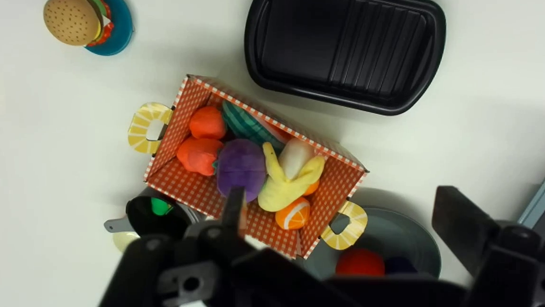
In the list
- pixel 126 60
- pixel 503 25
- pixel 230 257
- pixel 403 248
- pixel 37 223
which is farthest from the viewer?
pixel 37 223

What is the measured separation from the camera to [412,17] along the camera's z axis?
46.0 cm

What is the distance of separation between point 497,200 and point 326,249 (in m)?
0.287

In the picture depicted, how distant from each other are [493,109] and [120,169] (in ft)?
1.982

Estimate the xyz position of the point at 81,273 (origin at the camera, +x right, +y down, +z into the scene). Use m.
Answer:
(-0.408, 0.257, 0.745)

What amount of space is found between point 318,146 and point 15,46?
0.495 metres

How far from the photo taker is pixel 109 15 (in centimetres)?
49.0

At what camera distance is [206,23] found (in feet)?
1.633

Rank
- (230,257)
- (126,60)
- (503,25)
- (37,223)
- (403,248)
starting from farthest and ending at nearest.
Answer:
1. (37,223)
2. (403,248)
3. (126,60)
4. (503,25)
5. (230,257)

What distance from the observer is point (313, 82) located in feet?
1.678

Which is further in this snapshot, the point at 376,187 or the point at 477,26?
the point at 376,187

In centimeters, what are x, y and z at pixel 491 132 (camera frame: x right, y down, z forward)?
(32.2, -3.0, 51.3)

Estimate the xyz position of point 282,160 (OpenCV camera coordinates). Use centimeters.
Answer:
(1.4, 0.9, 46.8)

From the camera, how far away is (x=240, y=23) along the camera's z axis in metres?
0.493

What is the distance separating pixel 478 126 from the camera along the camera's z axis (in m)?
0.511

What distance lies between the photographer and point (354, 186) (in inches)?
18.14

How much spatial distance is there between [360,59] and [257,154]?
19.9cm

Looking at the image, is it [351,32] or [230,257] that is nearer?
[230,257]

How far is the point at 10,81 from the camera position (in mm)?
567

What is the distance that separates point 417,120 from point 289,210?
23.2cm

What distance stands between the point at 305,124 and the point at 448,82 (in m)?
0.210

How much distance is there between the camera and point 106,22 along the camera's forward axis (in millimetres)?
486

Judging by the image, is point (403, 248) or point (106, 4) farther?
point (403, 248)
